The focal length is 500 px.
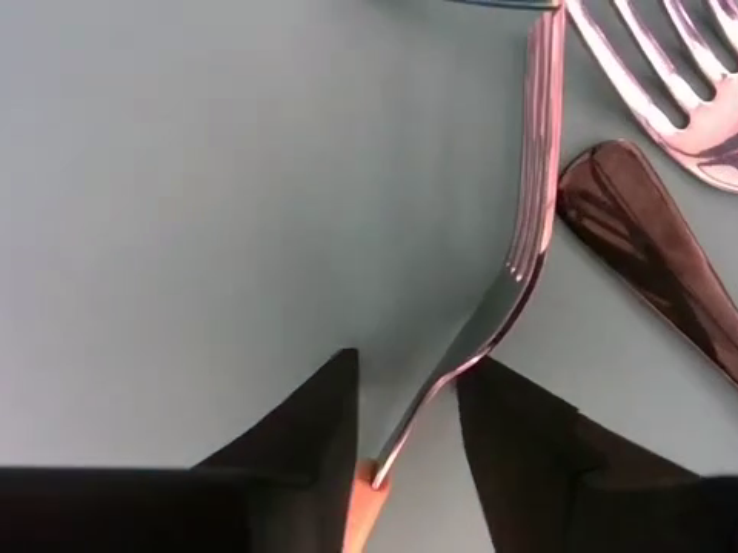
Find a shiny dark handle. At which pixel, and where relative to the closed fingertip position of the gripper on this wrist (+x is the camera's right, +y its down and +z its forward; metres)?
(663, 261), offset (0.047, -0.023, -0.015)

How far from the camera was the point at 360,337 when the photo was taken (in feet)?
0.333

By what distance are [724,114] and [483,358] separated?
61 millimetres

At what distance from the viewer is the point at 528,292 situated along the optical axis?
95 mm

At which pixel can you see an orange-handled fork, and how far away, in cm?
(528, 231), 9.3 cm

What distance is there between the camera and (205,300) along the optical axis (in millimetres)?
101

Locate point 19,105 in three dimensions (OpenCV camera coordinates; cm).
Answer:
(-6.6, -3.3, 9.3)

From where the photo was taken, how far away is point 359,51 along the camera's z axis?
0.086m

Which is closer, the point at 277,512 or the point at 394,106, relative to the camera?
the point at 277,512

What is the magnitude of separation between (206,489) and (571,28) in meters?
0.090

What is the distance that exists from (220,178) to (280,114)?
0.055 ft

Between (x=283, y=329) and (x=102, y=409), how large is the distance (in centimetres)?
4.6

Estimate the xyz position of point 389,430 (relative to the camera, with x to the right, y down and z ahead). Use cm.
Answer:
(0.4, 3.3, 10.5)

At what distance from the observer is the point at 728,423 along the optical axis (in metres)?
0.104

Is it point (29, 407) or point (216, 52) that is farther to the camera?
point (29, 407)

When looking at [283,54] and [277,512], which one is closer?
[277,512]

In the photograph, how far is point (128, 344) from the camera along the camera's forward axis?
10.4 centimetres

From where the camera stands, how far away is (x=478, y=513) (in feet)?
0.363

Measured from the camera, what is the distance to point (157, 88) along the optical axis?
0.091 m
